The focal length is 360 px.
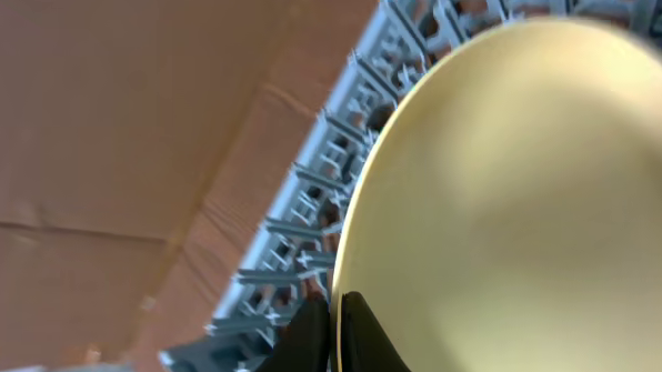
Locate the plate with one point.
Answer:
(504, 207)

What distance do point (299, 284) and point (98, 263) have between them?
0.277 m

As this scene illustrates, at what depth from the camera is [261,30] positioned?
47.6 centimetres

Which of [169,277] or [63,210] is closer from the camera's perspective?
[63,210]

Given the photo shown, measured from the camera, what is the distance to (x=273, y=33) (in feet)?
1.608

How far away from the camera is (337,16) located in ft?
1.464

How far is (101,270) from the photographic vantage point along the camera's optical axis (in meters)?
0.466

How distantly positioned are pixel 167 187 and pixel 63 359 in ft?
0.902

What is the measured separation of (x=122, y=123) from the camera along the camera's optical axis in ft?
1.332

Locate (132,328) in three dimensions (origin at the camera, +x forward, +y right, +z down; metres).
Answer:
(0.539, -0.300, 0.215)

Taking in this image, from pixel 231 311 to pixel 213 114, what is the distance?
25.3 cm

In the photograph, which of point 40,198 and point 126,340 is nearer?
point 40,198

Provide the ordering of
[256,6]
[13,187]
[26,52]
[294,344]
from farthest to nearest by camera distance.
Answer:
[256,6]
[13,187]
[26,52]
[294,344]

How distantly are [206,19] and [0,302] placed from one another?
0.395 m

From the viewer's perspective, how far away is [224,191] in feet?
1.619

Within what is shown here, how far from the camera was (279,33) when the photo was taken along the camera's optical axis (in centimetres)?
49.5

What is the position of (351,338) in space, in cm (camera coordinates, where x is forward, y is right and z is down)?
(6.9, 0.4, 2.9)

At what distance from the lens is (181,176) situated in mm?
487
